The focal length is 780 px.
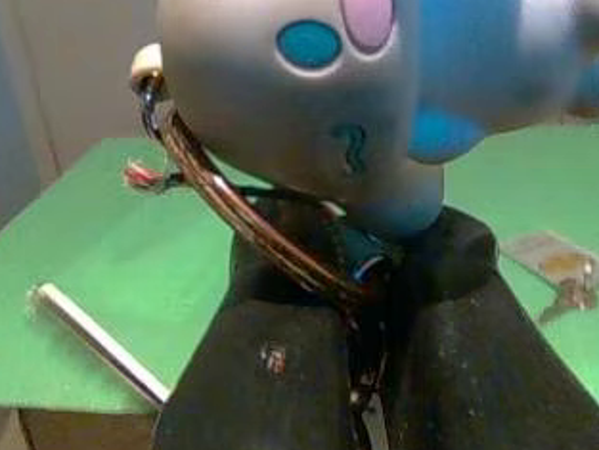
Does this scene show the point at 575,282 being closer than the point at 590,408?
No

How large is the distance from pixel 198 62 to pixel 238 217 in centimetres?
1.6

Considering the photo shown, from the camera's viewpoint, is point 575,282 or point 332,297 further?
point 575,282

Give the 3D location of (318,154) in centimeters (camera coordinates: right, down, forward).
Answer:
(0.2, -0.7, 7.5)

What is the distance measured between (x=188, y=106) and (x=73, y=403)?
0.439 metres

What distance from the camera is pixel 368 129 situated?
0.075 metres

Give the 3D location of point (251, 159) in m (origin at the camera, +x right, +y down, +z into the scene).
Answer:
(-0.005, -0.006, 0.077)

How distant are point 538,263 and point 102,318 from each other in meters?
0.314

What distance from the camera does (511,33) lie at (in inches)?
3.23

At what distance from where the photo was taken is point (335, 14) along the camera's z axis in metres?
0.068

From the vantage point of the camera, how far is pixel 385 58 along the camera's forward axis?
72mm

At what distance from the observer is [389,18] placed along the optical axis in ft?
0.235

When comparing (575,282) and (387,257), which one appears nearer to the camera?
(387,257)

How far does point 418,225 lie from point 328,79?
2.3 cm

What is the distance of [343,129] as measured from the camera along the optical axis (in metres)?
0.074

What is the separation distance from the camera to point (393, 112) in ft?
0.249

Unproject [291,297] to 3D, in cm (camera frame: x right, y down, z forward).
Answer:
(-0.1, 0.7, 7.4)

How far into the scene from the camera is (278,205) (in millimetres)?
79

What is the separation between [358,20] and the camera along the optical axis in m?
0.069

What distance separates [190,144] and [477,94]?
0.102 feet
